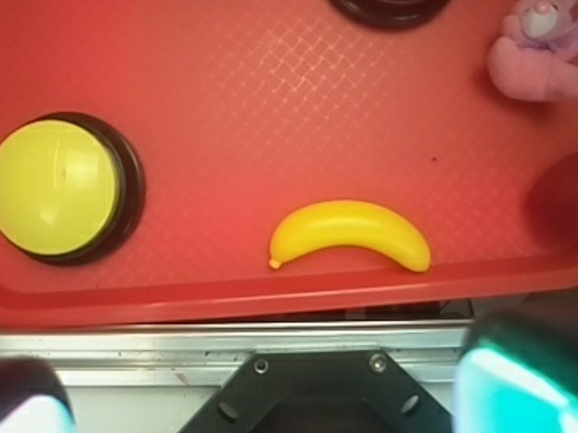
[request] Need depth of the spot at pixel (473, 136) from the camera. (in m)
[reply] About 0.315 m.
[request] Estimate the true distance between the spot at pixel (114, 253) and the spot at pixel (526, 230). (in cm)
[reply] Close to 24.3 cm.
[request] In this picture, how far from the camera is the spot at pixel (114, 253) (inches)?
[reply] Roughly 11.9 in from the viewpoint.
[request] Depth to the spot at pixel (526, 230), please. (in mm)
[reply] Maybe 316 mm.
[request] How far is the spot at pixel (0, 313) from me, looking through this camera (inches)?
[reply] I'd estimate 11.2 in.
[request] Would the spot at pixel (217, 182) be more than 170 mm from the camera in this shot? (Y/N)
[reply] Y
